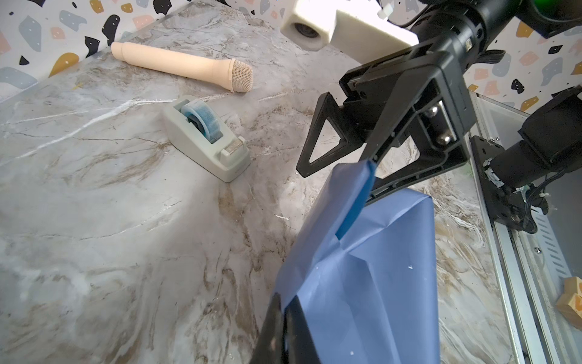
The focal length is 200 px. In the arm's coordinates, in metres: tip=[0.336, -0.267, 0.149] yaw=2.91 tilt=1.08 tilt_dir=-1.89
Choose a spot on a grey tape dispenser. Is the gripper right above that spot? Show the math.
Grey tape dispenser: at (205, 138)
Going straight down, the gripper lands at: (263, 328)
Error right in the picture: about -0.089 m
Error up in the picture: about 0.192 m
Picture right, in the arm's axes = (cos(yaw), sin(yaw)) = (cos(2.91), sin(2.91)) = (-0.973, 0.230)
Picture up, in the arm's axes = (-sin(yaw), cos(yaw)) = (-0.230, -0.973)
Move = error right * picture right + error up * picture up = -0.089 * (-0.973, 0.230) + 0.192 * (-0.230, -0.973) = (0.042, -0.207) m
Target = tip + move = (0.336, -0.267) + (0.042, -0.207) = (0.378, -0.474) m
Distance to move = sqrt(0.042^2 + (-0.207)^2) = 0.211 m
Lined up (within 0.02 m)? 0.211 >= 0.02, so no
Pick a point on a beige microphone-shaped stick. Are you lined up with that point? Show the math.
Beige microphone-shaped stick: at (179, 65)
Going straight down, the gripper lands at: (263, 328)
Error right in the picture: about -0.165 m
Error up in the picture: about 0.352 m
Picture right, in the arm's axes = (cos(yaw), sin(yaw)) = (cos(2.91), sin(2.91)) = (-0.973, 0.230)
Picture up, in the arm's axes = (-sin(yaw), cos(yaw)) = (-0.230, -0.973)
Move = error right * picture right + error up * picture up = -0.165 * (-0.973, 0.230) + 0.352 * (-0.230, -0.973) = (0.080, -0.380) m
Target = tip + move = (0.336, -0.267) + (0.080, -0.380) = (0.416, -0.647) m
Distance to move = sqrt(0.080^2 + (-0.380)^2) = 0.388 m
Lined up (within 0.02 m)? 0.388 >= 0.02, so no
